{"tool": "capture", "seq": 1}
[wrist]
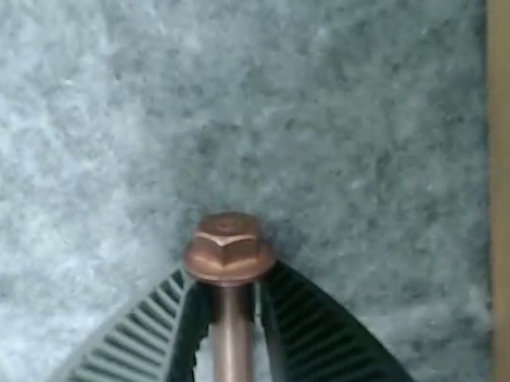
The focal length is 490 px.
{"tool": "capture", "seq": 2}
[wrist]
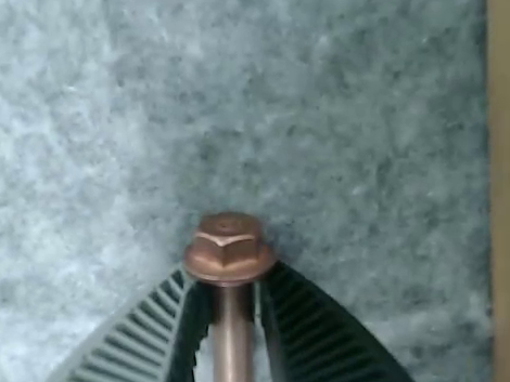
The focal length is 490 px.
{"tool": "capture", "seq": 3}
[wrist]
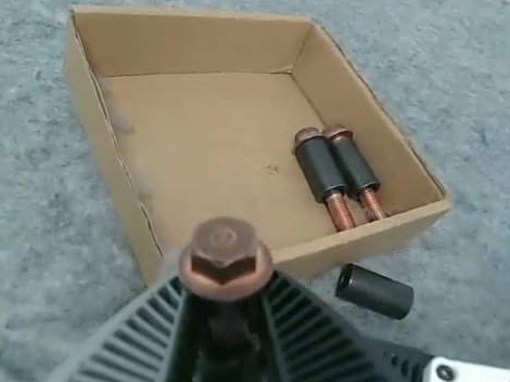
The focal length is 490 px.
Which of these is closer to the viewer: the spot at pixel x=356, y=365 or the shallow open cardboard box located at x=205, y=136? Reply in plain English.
The closer one is the spot at pixel x=356, y=365.

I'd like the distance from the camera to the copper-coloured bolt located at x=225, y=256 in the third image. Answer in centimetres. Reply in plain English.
The copper-coloured bolt located at x=225, y=256 in the third image sits about 10.1cm away.

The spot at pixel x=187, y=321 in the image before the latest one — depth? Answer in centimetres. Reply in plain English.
That's 9.9cm.

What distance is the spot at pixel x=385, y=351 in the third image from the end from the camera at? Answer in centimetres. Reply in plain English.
About 8.9cm from the camera.

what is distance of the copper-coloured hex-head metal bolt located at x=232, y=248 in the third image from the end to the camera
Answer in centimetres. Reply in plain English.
It's 10.7cm away.

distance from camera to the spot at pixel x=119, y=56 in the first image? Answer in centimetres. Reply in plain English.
Around 10.8cm.

